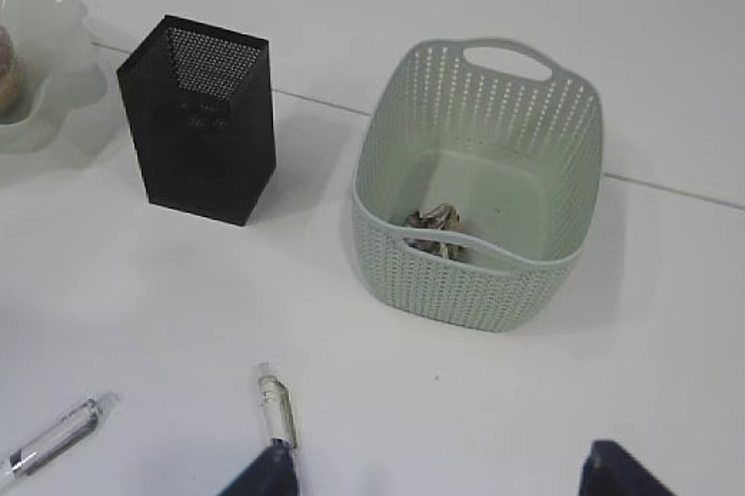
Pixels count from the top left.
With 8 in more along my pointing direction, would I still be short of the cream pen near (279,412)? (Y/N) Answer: Y
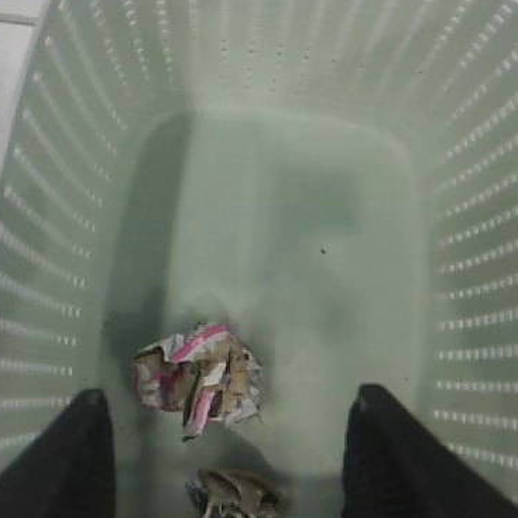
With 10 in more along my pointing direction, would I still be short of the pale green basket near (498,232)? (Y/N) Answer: N
